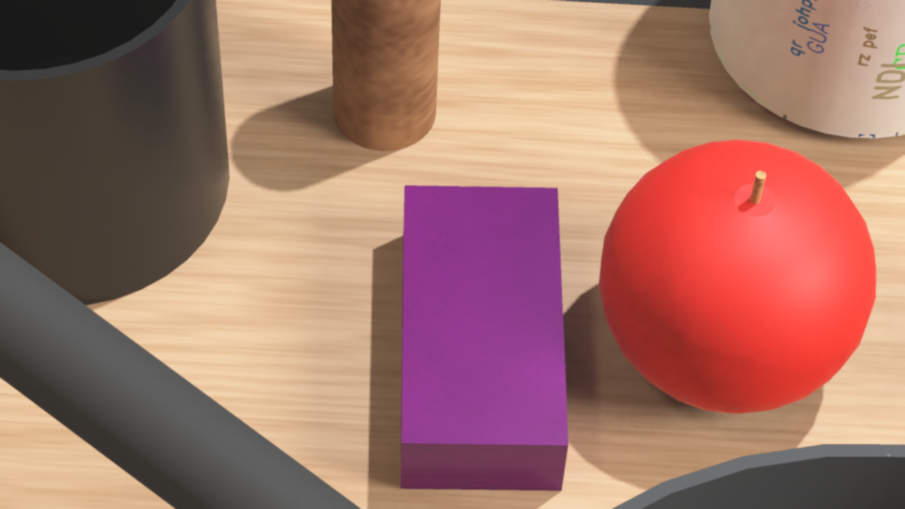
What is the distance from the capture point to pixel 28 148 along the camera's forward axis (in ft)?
1.795

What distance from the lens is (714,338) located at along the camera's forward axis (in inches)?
21.48

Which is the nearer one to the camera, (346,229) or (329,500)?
(329,500)

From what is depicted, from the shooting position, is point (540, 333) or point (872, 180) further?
point (872, 180)

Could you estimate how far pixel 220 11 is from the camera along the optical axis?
668 millimetres

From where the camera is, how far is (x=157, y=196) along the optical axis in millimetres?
582

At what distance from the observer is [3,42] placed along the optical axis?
63.7 centimetres

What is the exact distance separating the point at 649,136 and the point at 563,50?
41 millimetres

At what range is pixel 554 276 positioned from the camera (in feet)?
1.925

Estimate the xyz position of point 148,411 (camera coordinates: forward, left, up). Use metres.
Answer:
(0.434, 0.060, -0.031)

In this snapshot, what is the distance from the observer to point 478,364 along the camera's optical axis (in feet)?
1.868

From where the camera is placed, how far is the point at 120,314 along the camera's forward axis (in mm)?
603

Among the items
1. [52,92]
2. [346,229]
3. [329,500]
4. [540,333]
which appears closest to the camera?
[329,500]

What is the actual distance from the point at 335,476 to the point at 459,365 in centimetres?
4.4

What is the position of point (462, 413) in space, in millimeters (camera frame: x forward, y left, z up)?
(561, -3, -40)

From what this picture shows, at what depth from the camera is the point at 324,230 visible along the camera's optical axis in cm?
62.2

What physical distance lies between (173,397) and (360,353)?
6.45 inches

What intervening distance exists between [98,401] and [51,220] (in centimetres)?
14.5

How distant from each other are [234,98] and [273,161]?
0.026m

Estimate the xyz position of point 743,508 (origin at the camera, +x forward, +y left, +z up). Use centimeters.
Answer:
(46.0, -6.1, -5.3)

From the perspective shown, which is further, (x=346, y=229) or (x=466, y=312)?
(x=346, y=229)

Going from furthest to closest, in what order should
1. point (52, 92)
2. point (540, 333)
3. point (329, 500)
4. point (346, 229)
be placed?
point (346, 229) → point (540, 333) → point (52, 92) → point (329, 500)
